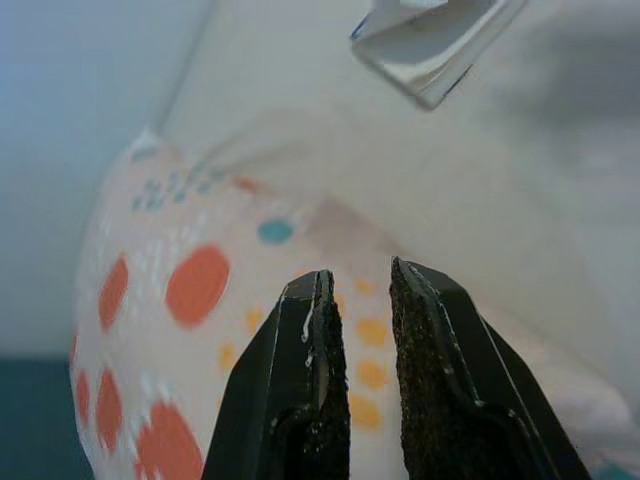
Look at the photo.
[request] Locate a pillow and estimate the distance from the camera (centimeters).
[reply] (181, 290), 29 centimetres
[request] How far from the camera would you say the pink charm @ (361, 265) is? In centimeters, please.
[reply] no pink charm visible
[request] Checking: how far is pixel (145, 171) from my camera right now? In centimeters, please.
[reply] 48
